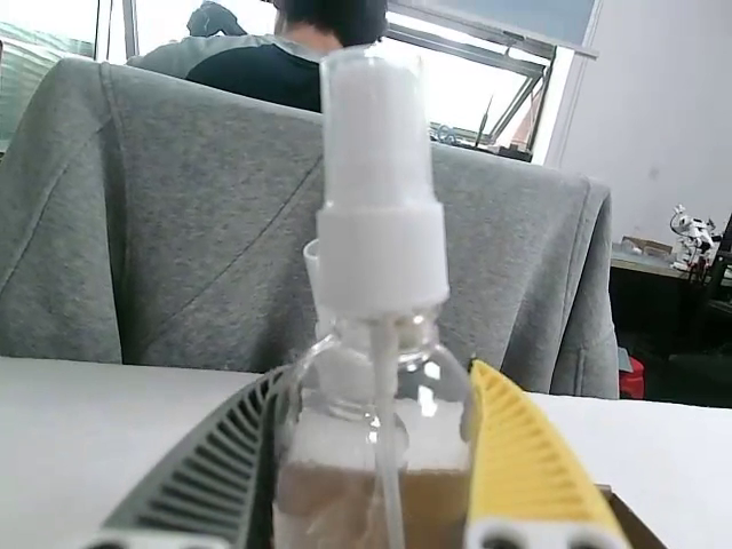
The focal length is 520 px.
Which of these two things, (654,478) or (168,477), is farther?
(654,478)

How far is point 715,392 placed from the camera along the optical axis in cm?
135.9

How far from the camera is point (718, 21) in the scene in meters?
2.03

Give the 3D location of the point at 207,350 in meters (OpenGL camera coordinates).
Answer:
(-0.119, -0.055, -0.382)

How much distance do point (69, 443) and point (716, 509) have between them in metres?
0.37

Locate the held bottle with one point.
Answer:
[344,459]

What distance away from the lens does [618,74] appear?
203.5 cm

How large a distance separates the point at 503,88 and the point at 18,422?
6.341ft

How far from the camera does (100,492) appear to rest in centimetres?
24.6

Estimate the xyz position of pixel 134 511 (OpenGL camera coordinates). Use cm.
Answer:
(-3.5, -3.5, -7.8)

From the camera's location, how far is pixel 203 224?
0.35 m

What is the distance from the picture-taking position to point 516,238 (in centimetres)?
39.9

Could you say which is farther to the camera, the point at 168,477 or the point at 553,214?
the point at 553,214

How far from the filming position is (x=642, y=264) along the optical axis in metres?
1.72

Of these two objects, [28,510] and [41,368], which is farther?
[41,368]

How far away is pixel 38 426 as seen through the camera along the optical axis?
0.943 feet

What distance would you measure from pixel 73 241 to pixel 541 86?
2.00 meters

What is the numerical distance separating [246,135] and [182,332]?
0.15 m
